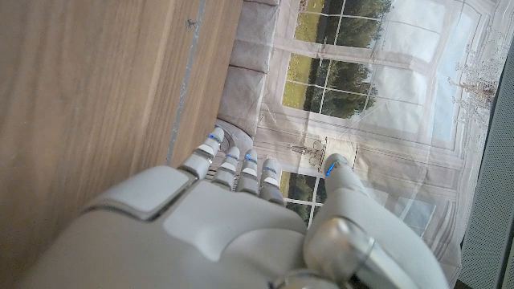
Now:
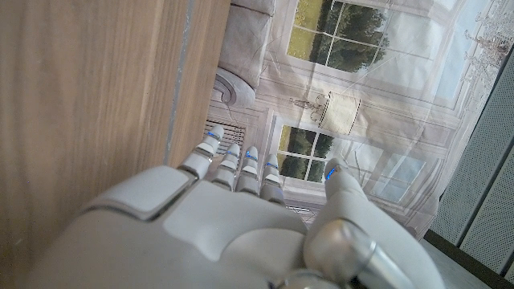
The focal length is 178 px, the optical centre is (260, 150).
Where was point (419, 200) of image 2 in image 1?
[437, 248]
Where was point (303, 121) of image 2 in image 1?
[302, 166]
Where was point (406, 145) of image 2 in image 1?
[412, 188]
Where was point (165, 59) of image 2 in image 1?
[158, 124]
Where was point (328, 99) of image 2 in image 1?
[324, 144]
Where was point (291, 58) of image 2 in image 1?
[285, 108]
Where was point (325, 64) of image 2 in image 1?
[319, 112]
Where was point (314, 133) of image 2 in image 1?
[314, 178]
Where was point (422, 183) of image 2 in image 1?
[436, 229]
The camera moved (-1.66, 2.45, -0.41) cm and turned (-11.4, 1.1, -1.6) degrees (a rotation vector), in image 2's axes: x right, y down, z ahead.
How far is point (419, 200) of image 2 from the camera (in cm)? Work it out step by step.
Match in image 1: (437, 248)
Lens distortion: small, but non-square pixels can throw off triangulation
Estimated depth ≈ 65.1 cm
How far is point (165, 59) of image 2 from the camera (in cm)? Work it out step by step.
Match in image 1: (158, 124)
Lens distortion: small, but non-square pixels can throw off triangulation
Estimated depth ≈ 22.7 cm
